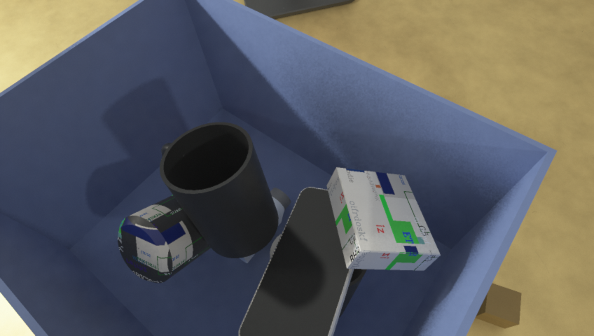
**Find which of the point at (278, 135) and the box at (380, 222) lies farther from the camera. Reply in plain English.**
Comparing how far the point at (278, 135) and the box at (380, 222) are from the camera, the farther is the point at (278, 135).

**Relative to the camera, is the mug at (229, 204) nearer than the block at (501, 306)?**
yes

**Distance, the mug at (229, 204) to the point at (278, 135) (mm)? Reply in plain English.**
The real-world distance between the mug at (229, 204) and the point at (278, 135) is approximately 268 mm.

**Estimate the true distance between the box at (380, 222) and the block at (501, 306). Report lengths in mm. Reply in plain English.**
The block at (501, 306) lies at a distance from the box at (380, 222) of about 199 mm.

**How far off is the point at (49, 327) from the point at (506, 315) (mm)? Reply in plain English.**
The vector from the point at (506, 315) to the point at (49, 327) has a length of 403 mm.

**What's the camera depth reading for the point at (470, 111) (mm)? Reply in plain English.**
Measured from the camera, the point at (470, 111) is 277 mm away.

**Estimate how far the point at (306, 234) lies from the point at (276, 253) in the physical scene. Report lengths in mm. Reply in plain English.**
A straight line from the point at (276, 253) to the point at (306, 234) would be 33 mm long.

